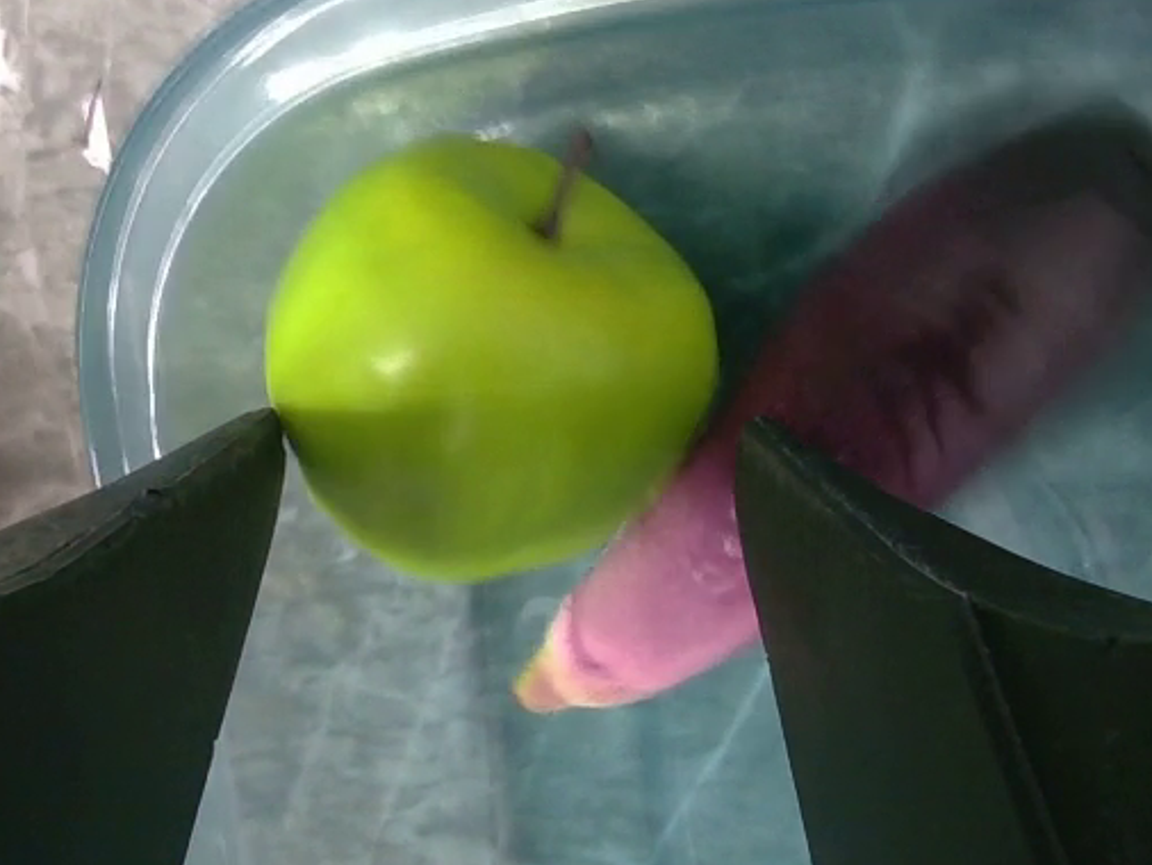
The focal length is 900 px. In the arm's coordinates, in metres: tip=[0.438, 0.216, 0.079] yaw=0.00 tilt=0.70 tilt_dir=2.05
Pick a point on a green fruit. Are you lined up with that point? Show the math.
Green fruit: at (495, 353)
Spot straight below the gripper: (502, 435)
Error right in the picture ≈ 0.004 m
Error up in the picture ≈ 0.019 m
Picture right, in the arm's axes = (cos(yaw), sin(yaw)) = (cos(0.00), sin(0.00)) = (1.000, 0.000)
Picture up, in the arm's axes = (-sin(yaw), cos(yaw)) = (0.000, 1.000)
Move = error right · picture right + error up · picture up = 0.004 · (1.000, 0.000) + 0.019 · (0.000, 1.000) = (0.004, 0.019) m
New position = tip + move = (0.438, 0.216) + (0.004, 0.019) = (0.442, 0.235) m
Distance to move = √(0.004² + 0.019²) = 0.019 m
Lined up (within 0.02 m)? 0.019 < 0.02, so yes
